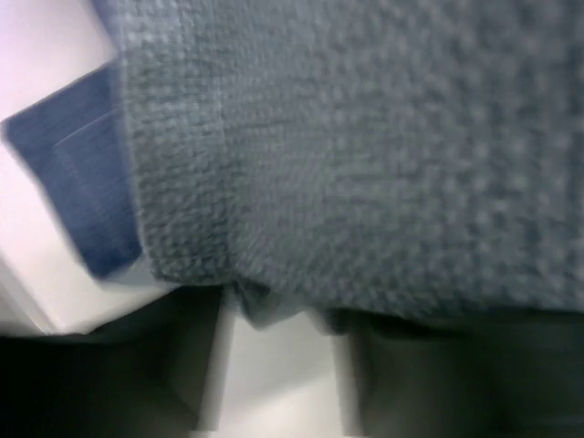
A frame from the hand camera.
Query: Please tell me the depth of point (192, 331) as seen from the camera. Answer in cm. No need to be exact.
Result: 11 cm.
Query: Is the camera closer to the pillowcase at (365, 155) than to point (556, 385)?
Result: Nope.
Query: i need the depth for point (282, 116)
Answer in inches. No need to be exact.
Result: 4 in.
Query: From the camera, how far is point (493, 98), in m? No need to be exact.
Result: 0.06 m.
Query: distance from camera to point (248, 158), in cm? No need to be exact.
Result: 10 cm.
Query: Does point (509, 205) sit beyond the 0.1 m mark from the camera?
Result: Nope.
